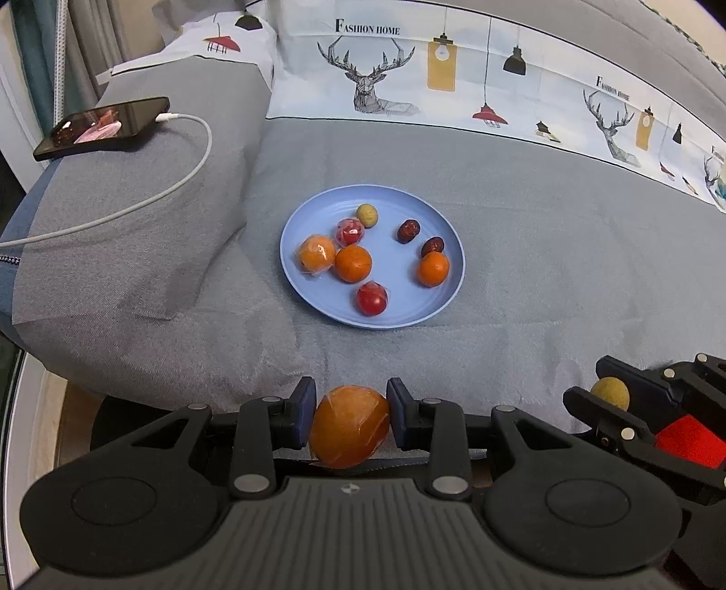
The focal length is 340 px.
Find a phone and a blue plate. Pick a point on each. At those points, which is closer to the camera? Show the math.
Phone: pixel (102, 127), depth ≈ 22.5 cm
Blue plate: pixel (318, 295), depth ≈ 33.7 cm
Comparison: 22.5 < 33.7
Closer to the camera: phone
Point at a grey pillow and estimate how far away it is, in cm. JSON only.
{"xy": [136, 236], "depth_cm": 20.6}
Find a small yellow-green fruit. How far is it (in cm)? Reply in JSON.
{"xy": [366, 214], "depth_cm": 38.0}
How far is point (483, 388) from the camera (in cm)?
30.3
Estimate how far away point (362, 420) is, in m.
0.126
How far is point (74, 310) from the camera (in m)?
0.163
